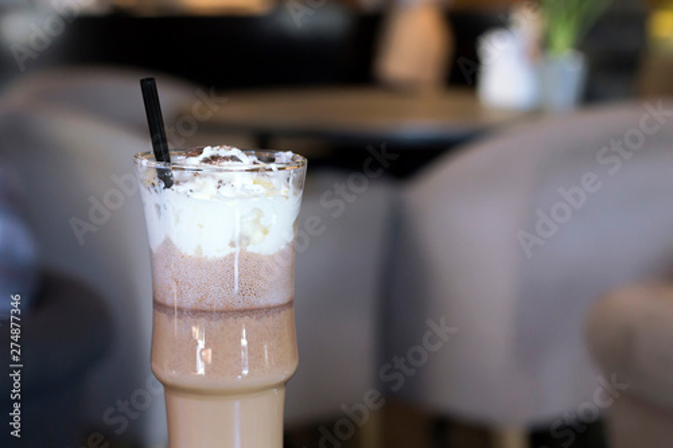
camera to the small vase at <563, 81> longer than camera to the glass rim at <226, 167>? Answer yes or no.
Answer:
Yes
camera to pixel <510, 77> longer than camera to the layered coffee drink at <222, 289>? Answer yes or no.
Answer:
Yes
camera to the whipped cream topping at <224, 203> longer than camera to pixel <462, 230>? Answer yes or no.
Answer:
No
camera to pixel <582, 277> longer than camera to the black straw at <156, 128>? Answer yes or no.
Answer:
Yes
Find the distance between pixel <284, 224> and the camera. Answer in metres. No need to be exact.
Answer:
Around 0.69 metres
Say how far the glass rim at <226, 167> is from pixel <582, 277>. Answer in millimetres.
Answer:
Around 844 millimetres
